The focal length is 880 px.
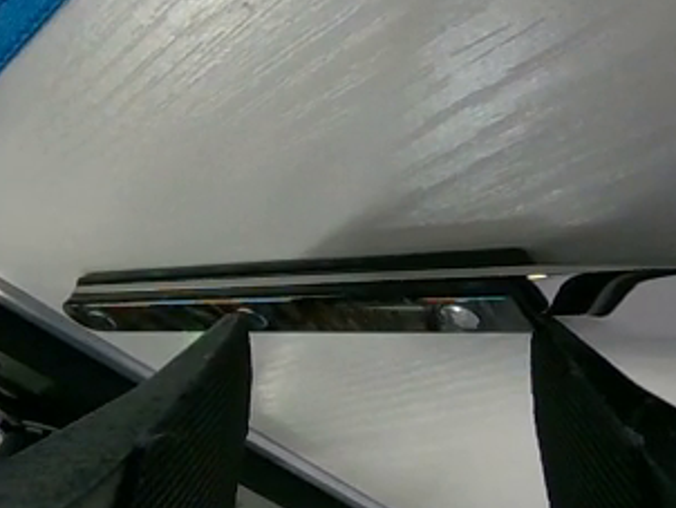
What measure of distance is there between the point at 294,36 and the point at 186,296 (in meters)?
0.073

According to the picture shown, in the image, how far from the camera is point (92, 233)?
190 millimetres

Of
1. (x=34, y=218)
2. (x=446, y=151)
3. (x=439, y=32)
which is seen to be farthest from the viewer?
(x=34, y=218)

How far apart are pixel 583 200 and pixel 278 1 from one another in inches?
1.98

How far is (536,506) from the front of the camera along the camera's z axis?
23.1 cm

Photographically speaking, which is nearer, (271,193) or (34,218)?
(271,193)

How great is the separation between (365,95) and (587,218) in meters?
0.037

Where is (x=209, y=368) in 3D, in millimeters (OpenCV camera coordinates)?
(-17, 15, 117)

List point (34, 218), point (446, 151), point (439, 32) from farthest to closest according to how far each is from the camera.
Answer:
1. point (34, 218)
2. point (446, 151)
3. point (439, 32)

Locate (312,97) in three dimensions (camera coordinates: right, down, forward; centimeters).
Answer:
(-0.4, -2.2, 12.4)

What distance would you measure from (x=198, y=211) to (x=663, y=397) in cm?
9.7

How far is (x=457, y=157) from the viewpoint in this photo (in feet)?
0.407

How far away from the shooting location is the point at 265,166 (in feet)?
0.473

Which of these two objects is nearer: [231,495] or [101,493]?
[101,493]

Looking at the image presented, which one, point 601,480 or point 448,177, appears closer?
point 601,480

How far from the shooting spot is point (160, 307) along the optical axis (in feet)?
0.589

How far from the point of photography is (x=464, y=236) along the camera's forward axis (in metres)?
0.141

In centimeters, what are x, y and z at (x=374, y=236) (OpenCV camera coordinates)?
(0.7, -0.3, 15.1)

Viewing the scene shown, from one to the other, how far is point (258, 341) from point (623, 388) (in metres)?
0.098

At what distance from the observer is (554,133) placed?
11.2cm

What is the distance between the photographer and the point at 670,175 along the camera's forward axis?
0.363ft

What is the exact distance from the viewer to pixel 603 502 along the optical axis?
96 mm
